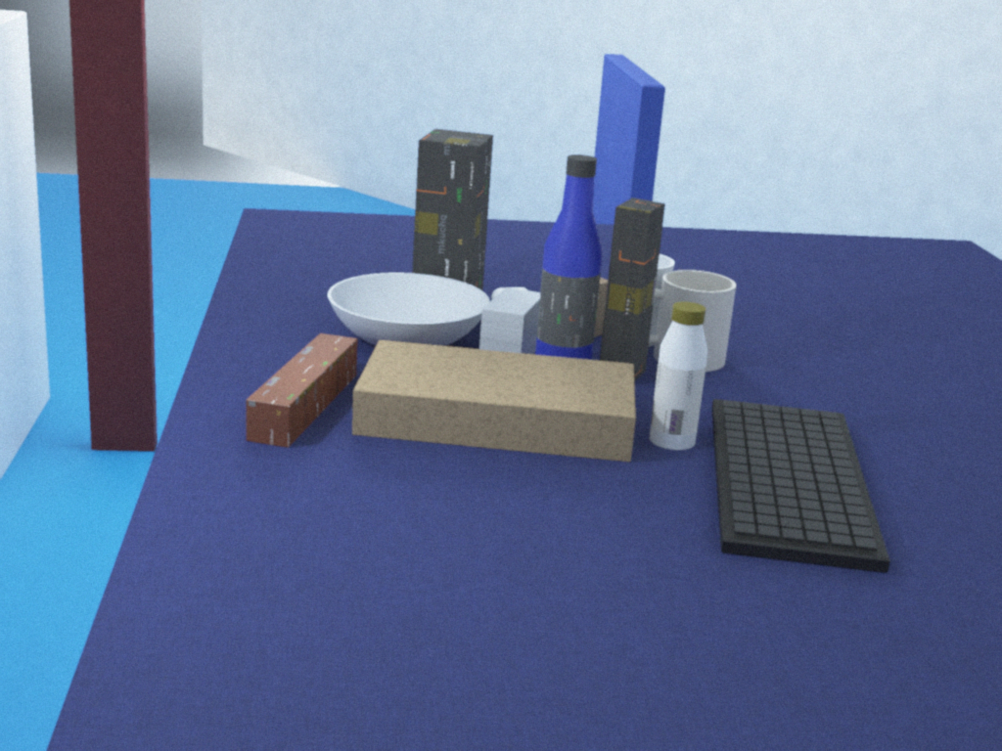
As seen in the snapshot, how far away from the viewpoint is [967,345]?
155.2 cm

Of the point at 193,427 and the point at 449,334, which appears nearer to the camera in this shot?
the point at 193,427

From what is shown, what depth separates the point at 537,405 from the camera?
116.5 cm

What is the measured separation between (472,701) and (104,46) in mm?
2316

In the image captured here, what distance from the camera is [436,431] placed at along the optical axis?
117.6 centimetres

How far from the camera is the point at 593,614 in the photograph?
36.42 inches

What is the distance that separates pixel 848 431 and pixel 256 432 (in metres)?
0.56

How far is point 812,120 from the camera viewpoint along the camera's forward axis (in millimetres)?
4194

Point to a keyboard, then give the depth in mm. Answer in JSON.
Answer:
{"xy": [793, 488], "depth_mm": 1108}

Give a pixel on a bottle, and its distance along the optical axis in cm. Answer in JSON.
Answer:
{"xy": [571, 269], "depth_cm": 129.8}

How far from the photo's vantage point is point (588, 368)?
126.3 centimetres

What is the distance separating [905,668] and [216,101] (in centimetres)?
585.3

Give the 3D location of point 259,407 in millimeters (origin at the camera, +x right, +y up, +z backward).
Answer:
(-213, -28, -1141)

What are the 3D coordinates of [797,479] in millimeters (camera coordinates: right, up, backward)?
(259, -91, -1125)

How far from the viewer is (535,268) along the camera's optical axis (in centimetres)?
172.9

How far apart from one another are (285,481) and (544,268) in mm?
381

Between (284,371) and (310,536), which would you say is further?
(284,371)

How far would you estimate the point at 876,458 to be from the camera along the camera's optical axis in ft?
4.00

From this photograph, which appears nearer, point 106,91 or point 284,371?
point 284,371
